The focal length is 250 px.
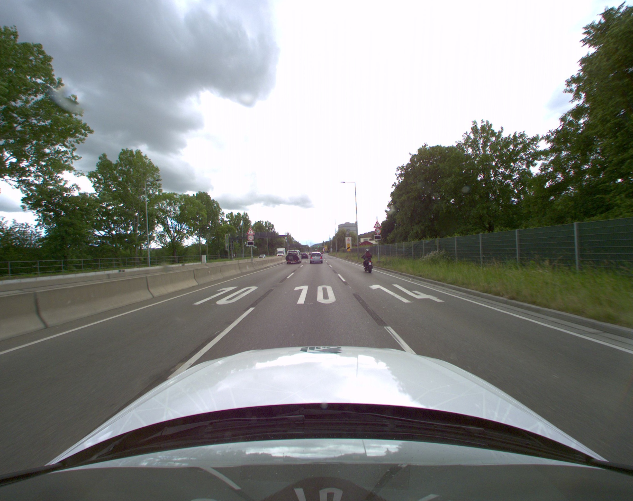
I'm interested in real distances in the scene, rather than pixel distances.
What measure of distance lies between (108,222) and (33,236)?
276 inches

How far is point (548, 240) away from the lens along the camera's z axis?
31.2 ft

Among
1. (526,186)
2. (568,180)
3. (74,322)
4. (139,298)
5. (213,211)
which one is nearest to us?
(74,322)

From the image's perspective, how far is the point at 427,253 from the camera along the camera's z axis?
18.4 metres

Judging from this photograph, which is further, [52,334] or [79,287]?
[79,287]

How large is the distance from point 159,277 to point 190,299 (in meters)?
2.28

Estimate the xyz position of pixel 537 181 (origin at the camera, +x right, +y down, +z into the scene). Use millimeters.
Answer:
(14318, -4399, 16075)

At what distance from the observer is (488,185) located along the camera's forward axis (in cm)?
2331

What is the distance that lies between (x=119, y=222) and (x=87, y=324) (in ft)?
119

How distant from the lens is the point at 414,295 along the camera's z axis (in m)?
8.38

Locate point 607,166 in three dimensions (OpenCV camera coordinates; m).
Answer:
(13.17, -3.73, 11.23)

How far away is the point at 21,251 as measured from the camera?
26438mm

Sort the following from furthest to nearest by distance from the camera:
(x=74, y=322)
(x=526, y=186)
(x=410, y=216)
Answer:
(x=410, y=216) → (x=526, y=186) → (x=74, y=322)

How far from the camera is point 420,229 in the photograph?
93.5 feet

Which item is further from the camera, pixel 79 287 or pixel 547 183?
pixel 547 183

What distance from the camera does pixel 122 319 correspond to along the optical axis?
234 inches

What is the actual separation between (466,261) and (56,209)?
3916 centimetres

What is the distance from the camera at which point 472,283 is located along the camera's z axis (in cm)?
915

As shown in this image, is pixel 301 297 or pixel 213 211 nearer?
pixel 301 297

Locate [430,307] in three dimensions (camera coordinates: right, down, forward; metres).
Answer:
(3.03, 1.49, 6.62)

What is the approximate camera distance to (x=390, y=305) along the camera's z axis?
686 centimetres

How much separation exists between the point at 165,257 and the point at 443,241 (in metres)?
56.6

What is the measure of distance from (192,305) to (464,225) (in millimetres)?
26081
